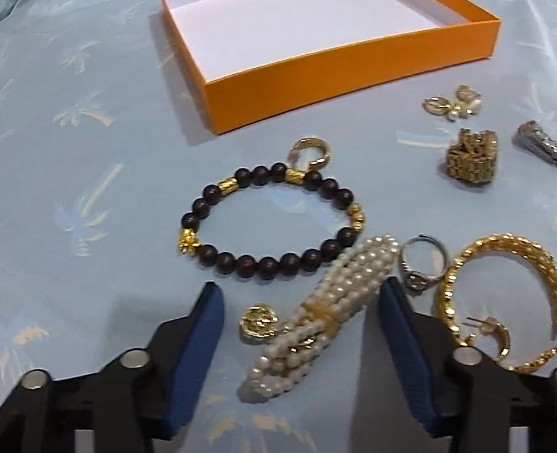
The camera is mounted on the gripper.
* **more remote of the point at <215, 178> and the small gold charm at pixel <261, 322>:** the point at <215, 178>
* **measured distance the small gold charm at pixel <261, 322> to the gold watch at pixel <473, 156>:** 11 centimetres
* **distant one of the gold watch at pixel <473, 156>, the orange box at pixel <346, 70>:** the orange box
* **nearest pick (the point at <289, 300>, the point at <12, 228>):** the point at <289, 300>
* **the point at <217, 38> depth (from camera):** 24 centimetres
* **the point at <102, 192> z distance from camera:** 16 centimetres
